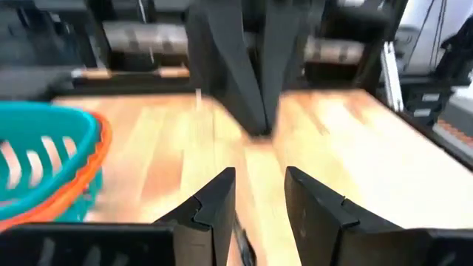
Figure out the distance from the fingertips to the basket seen at (33,121). In cm, please. Tell me briefly.
Distance from the claw tips to the basket seen at (33,121) is estimated at 30.6 centimetres.

